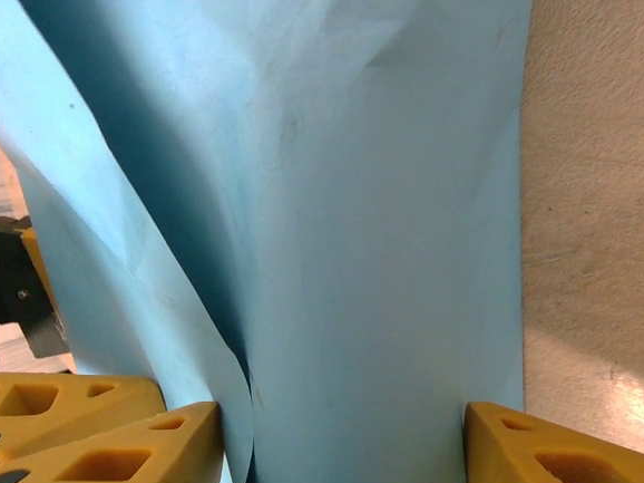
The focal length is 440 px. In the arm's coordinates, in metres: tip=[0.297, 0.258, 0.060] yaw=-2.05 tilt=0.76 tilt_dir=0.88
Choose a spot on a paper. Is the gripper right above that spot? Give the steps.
Paper: at (315, 151)
Going straight down, the gripper lands at: (344, 423)
Error right in the picture ≈ -0.004 m
Error up in the picture ≈ 0.057 m
Picture right, in the arm's axes = (cos(yaw), sin(yaw)) = (cos(-2.05), sin(-2.05)) = (-0.461, -0.887)
Picture up, in the arm's axes = (-sin(yaw), cos(yaw)) = (0.887, -0.461)
Move = error right * picture right + error up * picture up = -0.004 * (-0.461, -0.887) + 0.057 * (0.887, -0.461) = (0.052, -0.023) m
Target = tip + move = (0.297, 0.258) + (0.052, -0.023) = (0.349, 0.235) m
Length of the move = sqrt(0.052^2 + (-0.023)^2) = 0.057 m
Lined up (within 0.02 m)? 0.057 >= 0.02, so no
